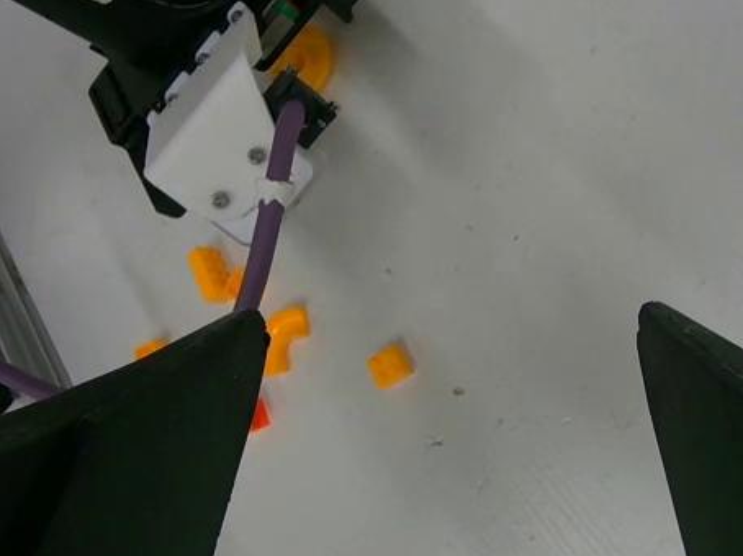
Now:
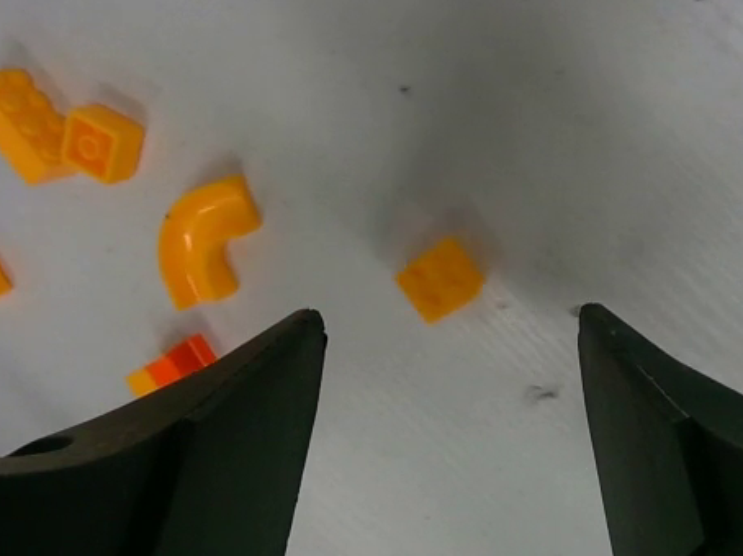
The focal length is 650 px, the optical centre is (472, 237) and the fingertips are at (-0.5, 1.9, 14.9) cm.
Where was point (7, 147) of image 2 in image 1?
[201, 282]
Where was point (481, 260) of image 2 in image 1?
[412, 358]
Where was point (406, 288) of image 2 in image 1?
[370, 366]
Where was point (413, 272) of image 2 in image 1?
[375, 358]
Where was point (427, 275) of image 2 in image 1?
[381, 361]
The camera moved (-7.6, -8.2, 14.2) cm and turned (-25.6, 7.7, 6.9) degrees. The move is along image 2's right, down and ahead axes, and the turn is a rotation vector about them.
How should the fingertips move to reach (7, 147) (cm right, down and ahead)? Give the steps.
Match in image 1: (201, 282)
Lens distortion: small
With the camera's turn undone = (201, 282) rotated by (25.6, -7.7, -6.9) degrees = (59, 16)
Parallax in y = 16 − 147 = -131 px
Pixels from centre = 16 − 237 = -221 px
Depth = (focal length × move down − pixels from centre × move ahead) ÷ parallax = (650 × (-8.2) − (-221) × 14.2) ÷ (-131) = (-5330 − (-3138.2)) ÷ (-131) = -2191.8 ÷ (-131) = 16.7 cm
Right of the camera ≈ -12.2 cm
Down from the camera ≈ -2.3 cm
Offset = (right, down, depth) − fingertips = (-12.2, -2.3, 16.7) − (-0.5, 1.9, 14.9) = (-11.7, -4.2, 1.8) cm
If I closed now, would that point be between the fingertips? no
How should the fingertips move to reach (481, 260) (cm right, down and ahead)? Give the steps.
Match in image 1: (412, 358)
Lens distortion: small
With the camera's turn undone = (412, 358) rotated by (25.6, -7.7, -6.9) degrees = (317, 74)
Parallax in y = 74 − 260 = -186 px
Pixels from centre = 74 − 237 = -163 px
Depth = (focal length × move down − pixels from centre × move ahead) ÷ parallax = (650 × (-8.2) − (-163) × 14.2) ÷ (-186) = (-5330 − (-2314.6)) ÷ (-186) = -3015.4 ÷ (-186) = 16.2 cm
Right of the camera = (x − centre x) × depth ÷ focal length = (481 − 472) × 16.2 ÷ 650 = 0.2 cm
Down from the camera = (y − centre y) × depth ÷ focal length = (260 − 237) × 16.2 ÷ 650 = 0.6 cm
Offset = (right, down, depth) − fingertips = (0.2, 0.6, 16.2) − (-0.5, 1.9, 14.9) = (0.7, -1.3, 1.3) cm
If I closed now, would that point be between the fingertips? no
